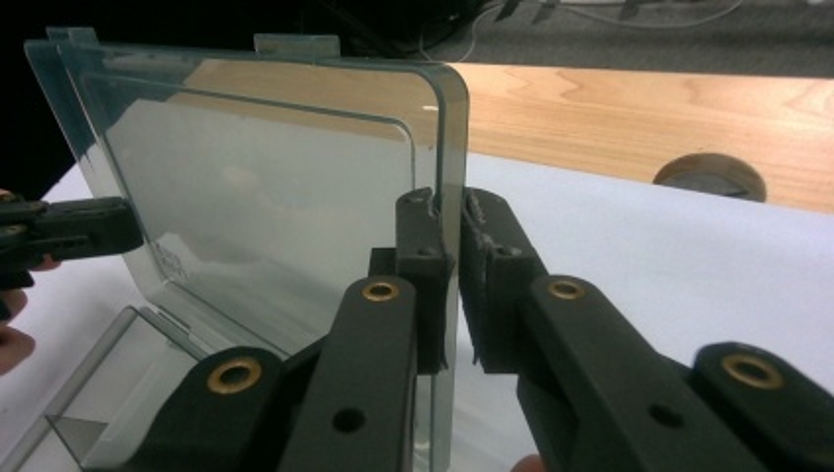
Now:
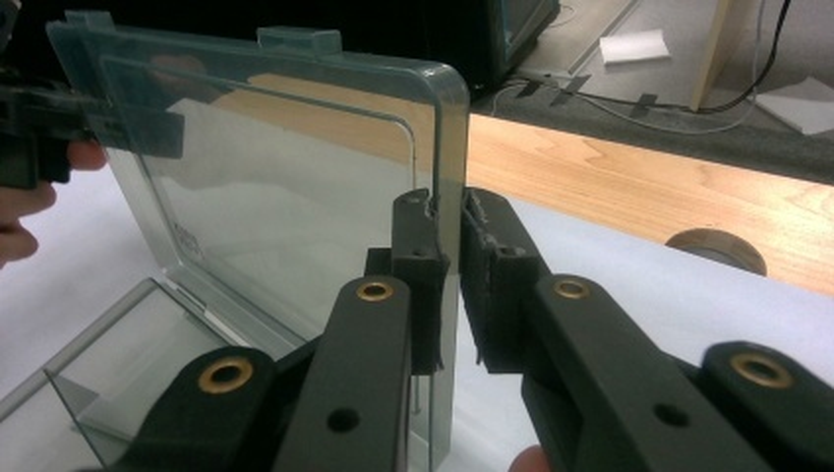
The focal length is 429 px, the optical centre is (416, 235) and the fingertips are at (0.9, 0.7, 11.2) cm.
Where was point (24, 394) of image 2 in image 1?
[29, 446]
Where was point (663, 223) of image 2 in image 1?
[651, 154]
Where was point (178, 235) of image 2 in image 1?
[159, 256]
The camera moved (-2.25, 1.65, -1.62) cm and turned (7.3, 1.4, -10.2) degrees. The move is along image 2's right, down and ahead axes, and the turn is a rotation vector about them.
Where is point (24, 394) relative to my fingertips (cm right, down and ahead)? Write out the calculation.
In image 1: (29, 446)
Lens distortion: small
Without the rotation = (29, 446) rotated by (-7.3, -1.4, 10.2) degrees = (-56, 443)
Shift in x = -56 - 24 = -80 px
Pixels from centre = -56 - 416 = -472 px
Depth = (focal length * move right - pixels from centre * move ahead) / shift = (429 * (-2.25) - (-472) * (-1.62)) / (-80) = (-965.25 - 764.64) / (-80) = -1729.89 / (-80) = 21.6 cm
Right of the camera ~ -19.9 cm
Down from the camera ~ 8.1 cm
From the fingertips = (right, down, depth) - fingertips = (-19.9, 8.1, 21.6) - (0.9, 0.7, 11.2) = (-20.8, 7.4, 10.4) cm
Would closing now pinch that exact spot? no
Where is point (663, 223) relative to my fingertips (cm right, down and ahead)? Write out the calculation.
In image 1: (651, 154)
Lens distortion: small
Without the rotation = (651, 154) rotated by (-7.3, -1.4, 10.2) degrees = (641, 251)
Shift in y = 251 - 223 = 28 px
Pixels from centre = 251 - 235 = 16 px
Depth = (focal length * move down - pixels from centre * move ahead) / shift = (429 * 1.65 - 16 * (-1.62)) / 28 = (707.85 - (-25.92)) / 28 = 733.77 / 28 = 26.2 cm
Right of the camera = (x - centre x) * depth / focal length = (663 - 416) * 26.2 / 429 = 15.1 cm
Down from the camera = (y - centre y) * depth / focal length = (223 - 235) * 26.2 / 429 = -0.7 cm
From the fingertips = (right, down, depth) - fingertips = (15.1, -0.7, 26.2) - (0.9, 0.7, 11.2) = (14.2, -1.4, 15.0) cm
Would closing now pinch that exact spot? no
